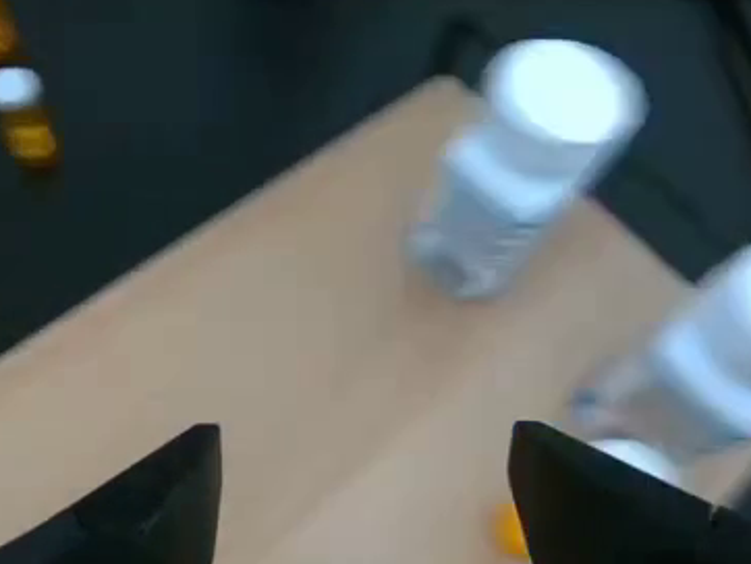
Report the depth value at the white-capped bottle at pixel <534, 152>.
Its depth is about 18.7 cm.
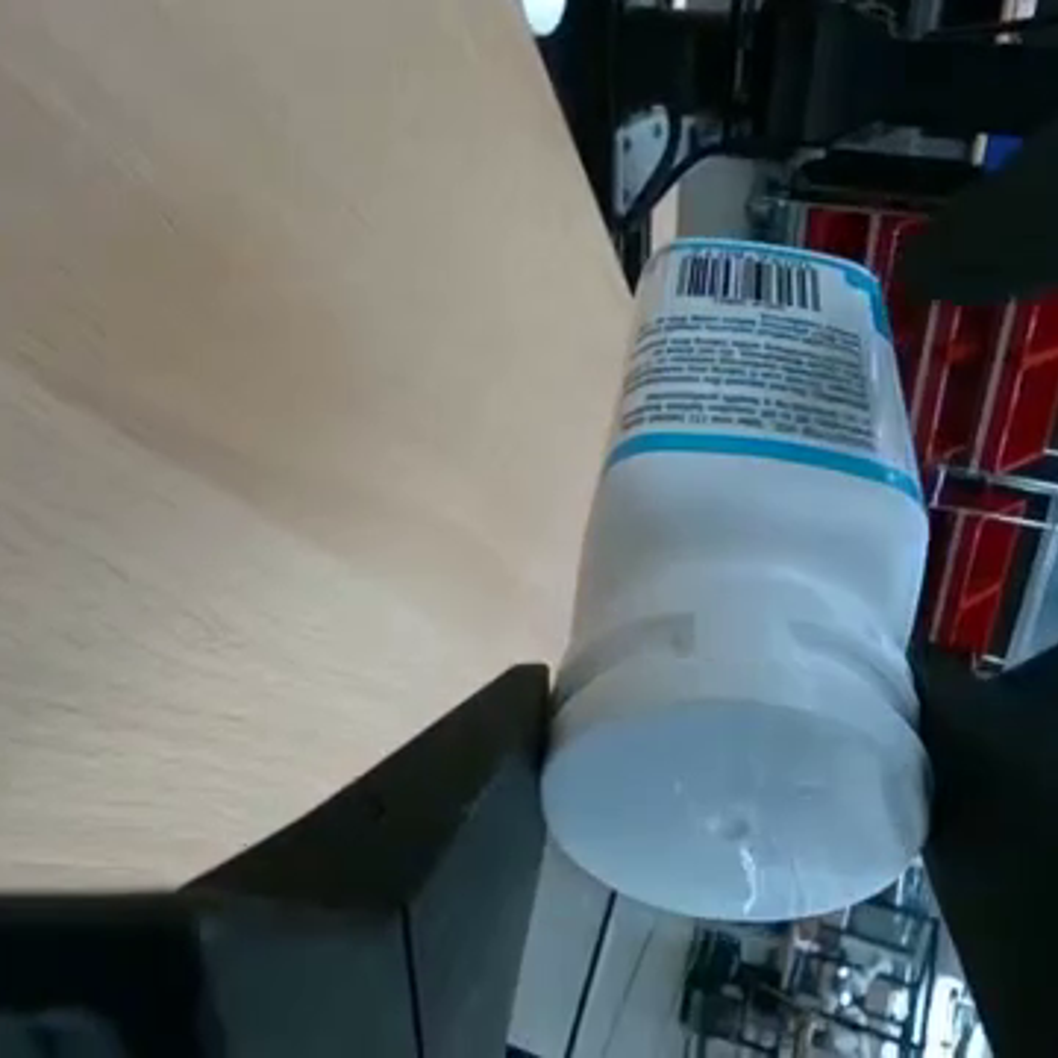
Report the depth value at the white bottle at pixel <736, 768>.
Its depth is about 8.8 cm.
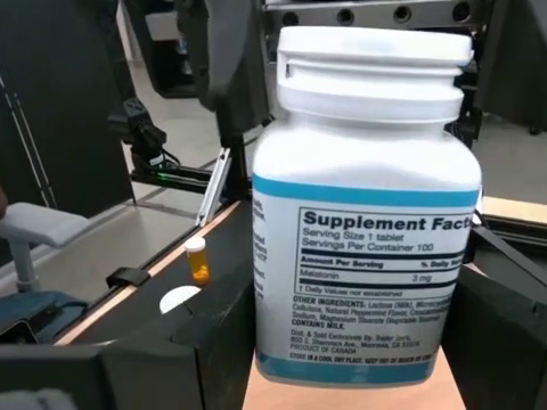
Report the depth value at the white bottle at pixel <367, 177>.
Its depth is about 7.0 cm.
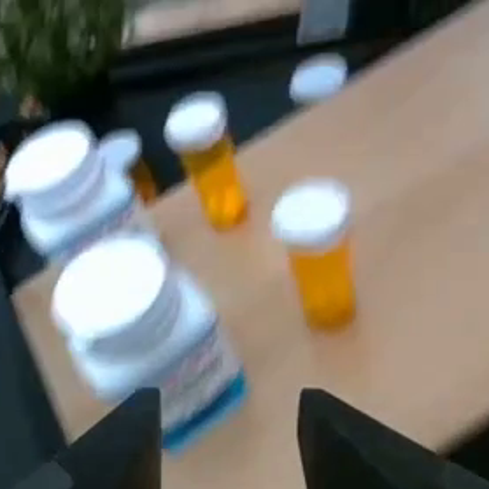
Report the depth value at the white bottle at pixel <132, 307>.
Its depth is about 16.9 cm.
